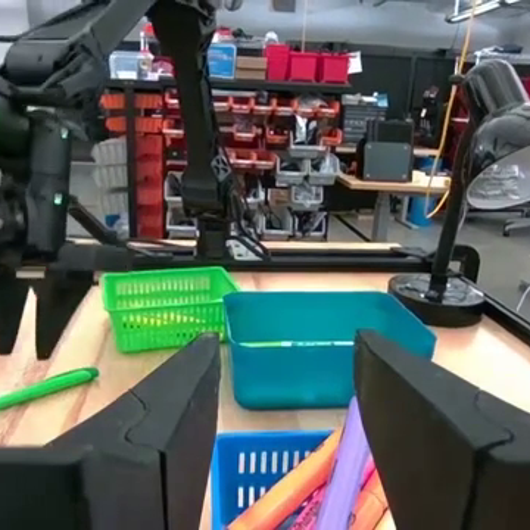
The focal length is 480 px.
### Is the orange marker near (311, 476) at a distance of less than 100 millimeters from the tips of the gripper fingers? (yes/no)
No

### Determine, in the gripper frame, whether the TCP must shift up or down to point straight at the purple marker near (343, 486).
Down

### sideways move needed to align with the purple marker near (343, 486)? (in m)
Right 0.049 meters

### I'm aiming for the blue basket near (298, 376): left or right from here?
Right

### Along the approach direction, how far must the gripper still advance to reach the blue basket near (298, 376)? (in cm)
25.1 centimeters

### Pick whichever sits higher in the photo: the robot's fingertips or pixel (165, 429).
The robot's fingertips

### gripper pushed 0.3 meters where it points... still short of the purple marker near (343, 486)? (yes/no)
No

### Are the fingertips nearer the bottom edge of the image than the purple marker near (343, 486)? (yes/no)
No

